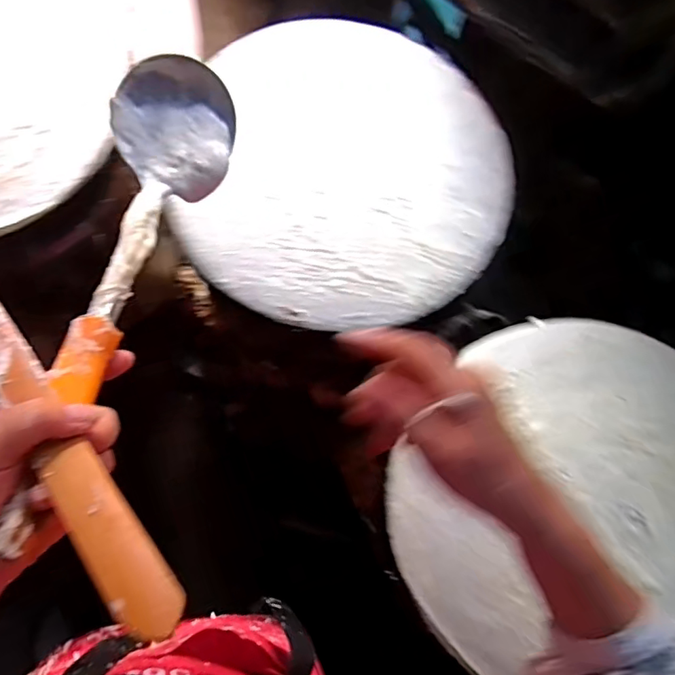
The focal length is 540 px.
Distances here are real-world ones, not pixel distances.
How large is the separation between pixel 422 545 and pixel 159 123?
43.8 cm

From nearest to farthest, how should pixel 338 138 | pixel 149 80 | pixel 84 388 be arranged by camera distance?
pixel 84 388
pixel 149 80
pixel 338 138

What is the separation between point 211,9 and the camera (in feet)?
3.071

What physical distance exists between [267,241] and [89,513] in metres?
0.387

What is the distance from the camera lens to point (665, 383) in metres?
0.578

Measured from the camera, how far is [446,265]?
605mm

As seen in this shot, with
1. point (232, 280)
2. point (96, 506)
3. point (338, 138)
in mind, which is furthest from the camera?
point (338, 138)

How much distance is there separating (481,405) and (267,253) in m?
0.333

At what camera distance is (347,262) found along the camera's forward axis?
0.586m

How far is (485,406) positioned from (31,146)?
57.6cm

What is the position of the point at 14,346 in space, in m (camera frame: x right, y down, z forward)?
(-0.191, 0.006, 0.305)

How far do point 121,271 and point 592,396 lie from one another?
46.6 centimetres

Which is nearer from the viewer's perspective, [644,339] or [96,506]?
[96,506]

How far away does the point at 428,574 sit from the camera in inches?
20.14

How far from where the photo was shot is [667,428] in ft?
1.854

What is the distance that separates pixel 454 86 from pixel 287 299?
31.3 centimetres

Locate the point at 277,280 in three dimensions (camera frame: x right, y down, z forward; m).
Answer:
(-0.066, -0.059, 0.573)

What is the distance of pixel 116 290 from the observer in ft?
1.130

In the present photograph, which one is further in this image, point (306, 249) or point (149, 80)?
point (306, 249)

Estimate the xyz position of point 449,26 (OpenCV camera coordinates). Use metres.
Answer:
(0.210, -0.599, 1.118)

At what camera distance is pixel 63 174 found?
0.598 meters

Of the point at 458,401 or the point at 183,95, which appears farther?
the point at 183,95

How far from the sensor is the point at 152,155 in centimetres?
42.7
